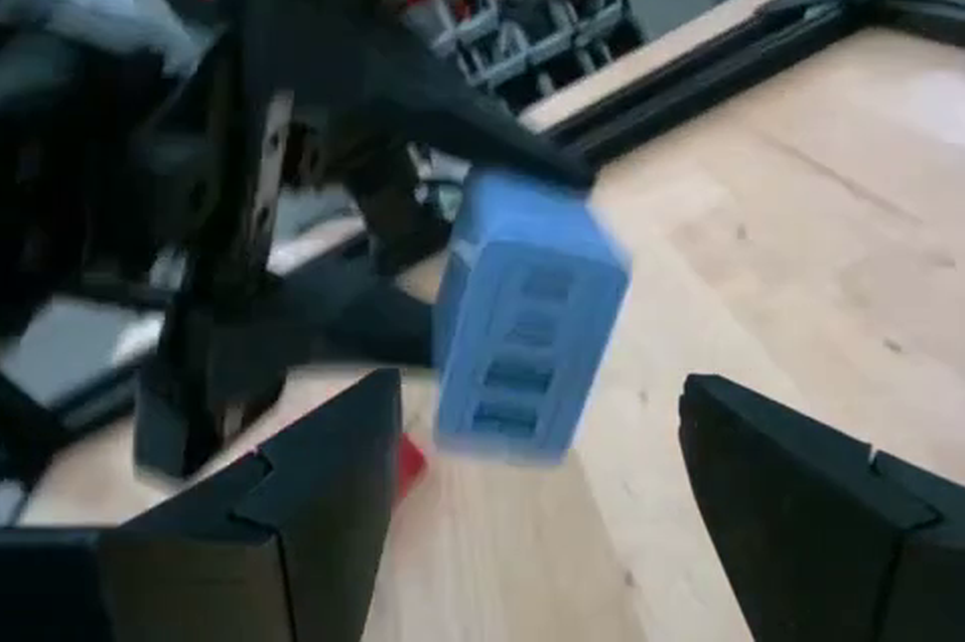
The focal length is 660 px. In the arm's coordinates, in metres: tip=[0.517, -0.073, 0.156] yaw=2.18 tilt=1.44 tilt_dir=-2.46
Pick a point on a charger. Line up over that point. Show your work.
Charger: pixel (520, 337)
Going straight down, the gripper lands: below the image
Gap right in the image ~ -0.001 m
Gap up in the image ~ 0.011 m
Image right, in the arm's axes = (cos(yaw), sin(yaw)) = (cos(2.18), sin(2.18)) = (-0.572, 0.820)
Image up, in the arm's axes = (-sin(yaw), cos(yaw)) = (-0.820, -0.572)
Move = gap right * image right + gap up * image up = -0.001 * (-0.572, 0.820) + 0.011 * (-0.820, -0.572) = (-0.008, -0.007) m
Target = tip + move = (0.517, -0.073) + (-0.008, -0.007) = (0.509, -0.080) m
Length of the move = sqrt((-0.008)**2 + (-0.007)**2) = 0.011 m
Already lined up (within 0.02 m)? 0.011 < 0.02, so yes
